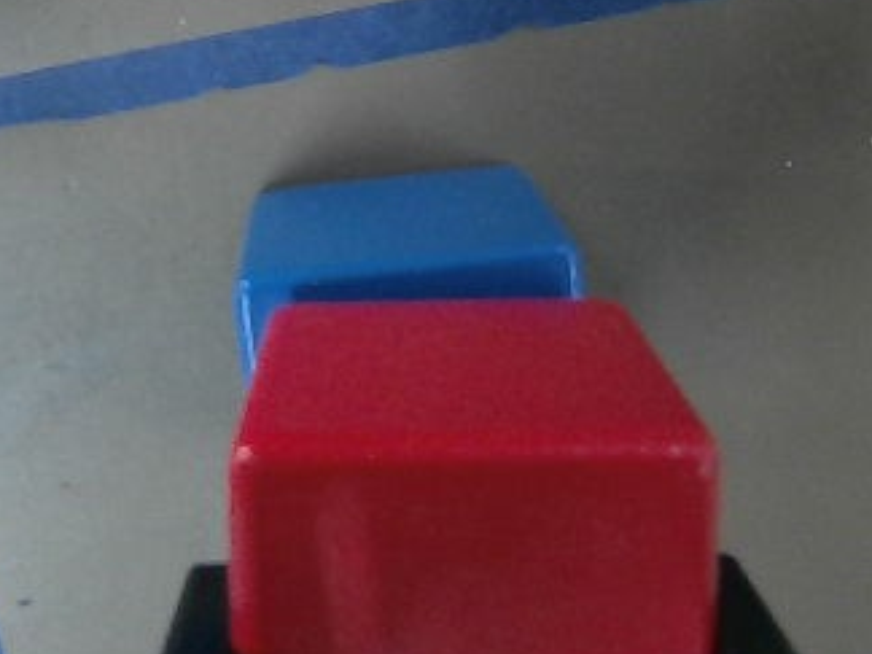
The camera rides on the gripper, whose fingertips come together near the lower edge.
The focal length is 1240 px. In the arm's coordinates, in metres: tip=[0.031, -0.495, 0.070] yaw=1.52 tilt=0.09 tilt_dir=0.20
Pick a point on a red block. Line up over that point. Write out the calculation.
Red block: pixel (477, 483)
Where the gripper would land: (460, 634)
Gap right in the image: about -0.001 m
Gap up in the image: about 0.034 m
Image right, in the arm's axes = (cos(yaw), sin(yaw)) = (cos(1.52), sin(1.52)) = (0.051, 0.999)
Image up, in the arm's axes = (-sin(yaw), cos(yaw)) = (-0.999, 0.051)
Move = gap right * image right + gap up * image up = -0.001 * (0.051, 0.999) + 0.034 * (-0.999, 0.051) = (-0.034, 0.001) m
Goal = tip + move = (0.031, -0.495) + (-0.034, 0.001) = (-0.003, -0.494) m
Distance to move = sqrt((-0.034)^2 + 0.001^2) = 0.034 m
Already lined up (within 0.02 m)? 0.034 >= 0.02, so no
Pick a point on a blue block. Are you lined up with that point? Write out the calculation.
Blue block: pixel (448, 235)
Where the gripper would land: (460, 634)
Gap right in the image: about 0.002 m
Gap up in the image: about 0.044 m
Image right, in the arm's axes = (cos(yaw), sin(yaw)) = (cos(1.52), sin(1.52)) = (0.051, 0.999)
Image up, in the arm's axes = (-sin(yaw), cos(yaw)) = (-0.999, 0.051)
Move = gap right * image right + gap up * image up = 0.002 * (0.051, 0.999) + 0.044 * (-0.999, 0.051) = (-0.044, 0.004) m
Goal = tip + move = (0.031, -0.495) + (-0.044, 0.004) = (-0.013, -0.491) m
Distance to move = sqrt((-0.044)^2 + 0.004^2) = 0.044 m
Lined up (within 0.02 m)? 0.044 >= 0.02, so no
